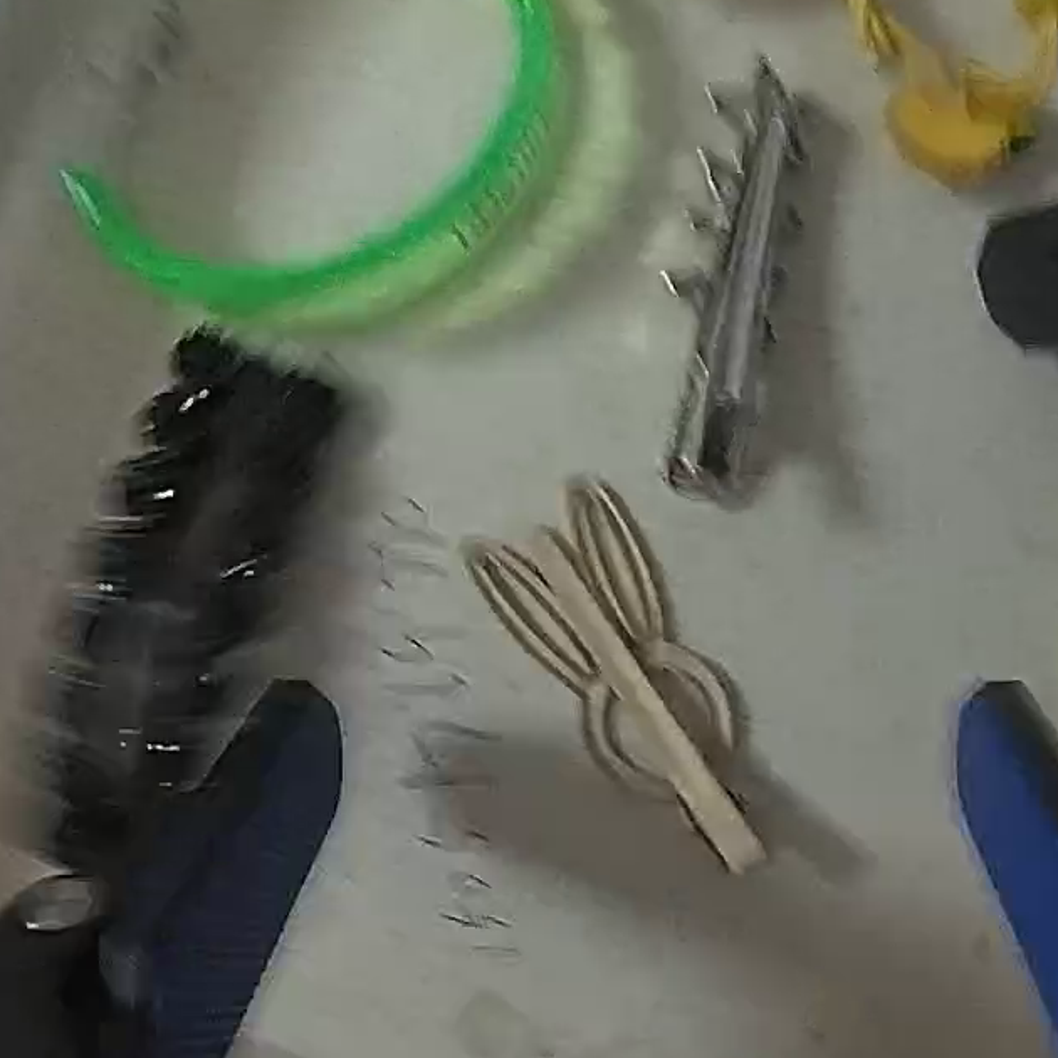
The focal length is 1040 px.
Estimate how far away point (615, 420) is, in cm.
14.1
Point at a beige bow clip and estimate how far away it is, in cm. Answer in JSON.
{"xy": [585, 607], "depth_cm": 13.4}
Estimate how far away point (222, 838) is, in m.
0.080
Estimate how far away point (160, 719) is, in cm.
12.5
